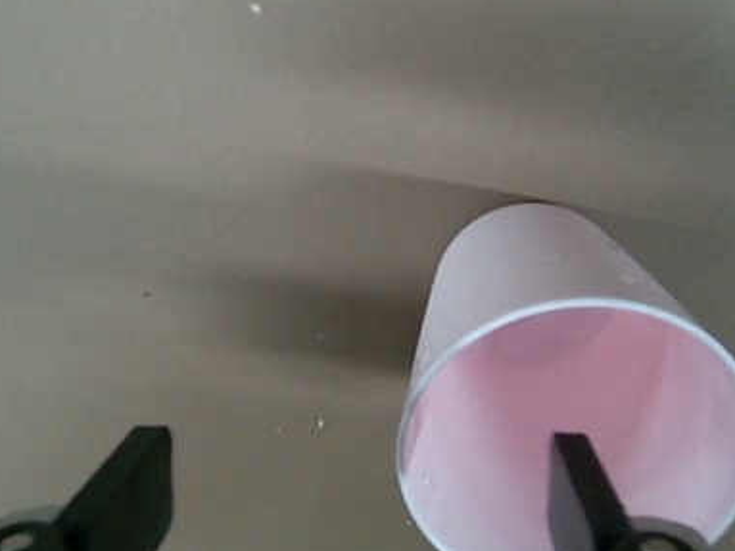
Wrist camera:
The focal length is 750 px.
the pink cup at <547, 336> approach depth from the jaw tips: 7.7 cm.
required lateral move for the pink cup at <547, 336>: Right.
